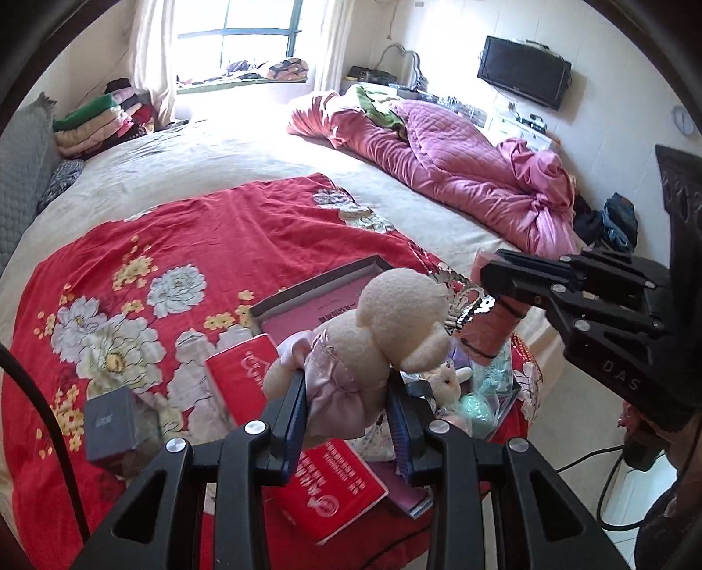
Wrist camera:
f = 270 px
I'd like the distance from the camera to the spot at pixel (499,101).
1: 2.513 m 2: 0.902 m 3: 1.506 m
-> 3
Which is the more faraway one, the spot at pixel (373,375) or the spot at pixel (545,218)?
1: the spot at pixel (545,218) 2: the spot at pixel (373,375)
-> 1
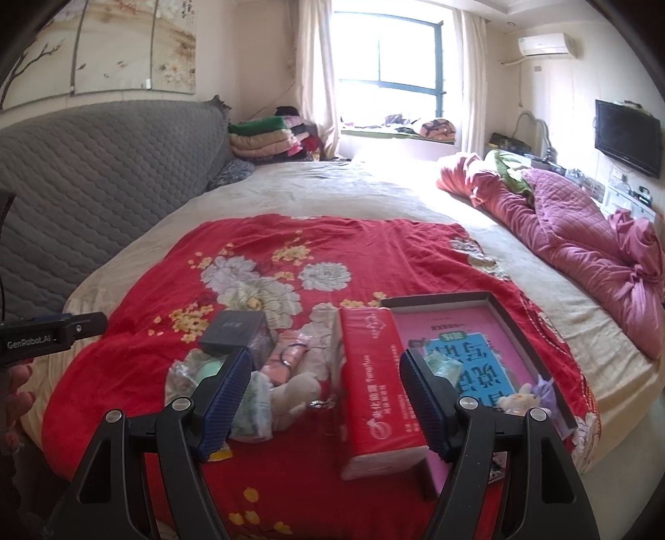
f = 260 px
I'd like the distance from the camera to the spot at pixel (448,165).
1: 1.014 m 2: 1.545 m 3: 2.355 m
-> 1
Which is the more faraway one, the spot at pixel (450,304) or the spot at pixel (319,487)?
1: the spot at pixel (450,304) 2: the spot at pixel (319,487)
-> 1
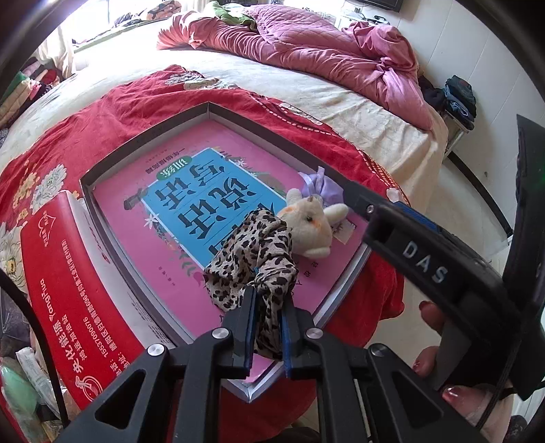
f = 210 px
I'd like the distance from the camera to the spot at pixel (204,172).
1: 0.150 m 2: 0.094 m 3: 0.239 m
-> 3
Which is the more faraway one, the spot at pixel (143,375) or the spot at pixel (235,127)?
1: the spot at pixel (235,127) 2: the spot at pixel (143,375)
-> 1
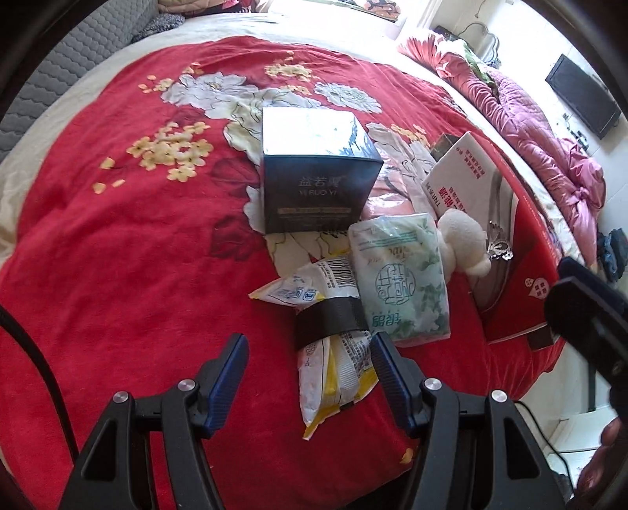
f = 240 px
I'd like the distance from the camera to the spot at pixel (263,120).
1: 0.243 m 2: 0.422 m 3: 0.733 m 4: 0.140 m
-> 4
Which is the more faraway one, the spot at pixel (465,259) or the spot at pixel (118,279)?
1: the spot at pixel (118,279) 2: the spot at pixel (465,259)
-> 2
